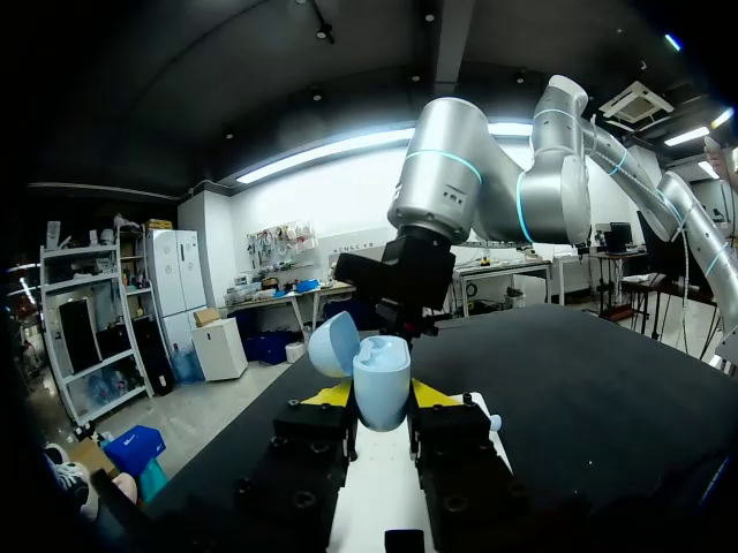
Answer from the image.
The camera sees the pale blue case at (x=381, y=373) at a depth of 0.09 m.
Comparing how far the spot at (x=313, y=301) and the spot at (x=223, y=383) are from the camera, the farther is the spot at (x=313, y=301).
In this image, the depth of the spot at (x=227, y=121) is roughly 2.15 m.
The estimated depth of the spot at (x=514, y=151) from the camera is 2.66 m.
The distance separating the pale blue case at (x=381, y=373) and the spot at (x=223, y=383) is roughly 2.79 m.
From the lens, the spot at (x=476, y=99) is about 2.15 m away.
In this image, the depth of the spot at (x=210, y=271) is roughly 2.76 m.
